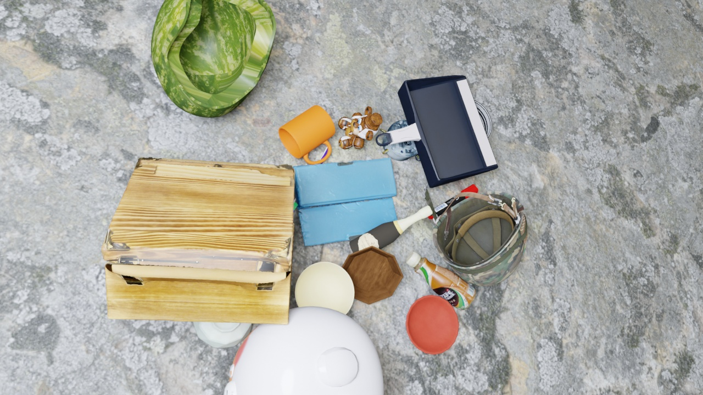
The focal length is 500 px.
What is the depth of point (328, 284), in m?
0.969
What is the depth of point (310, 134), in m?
1.045
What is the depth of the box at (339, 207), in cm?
109.0
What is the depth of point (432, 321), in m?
1.059
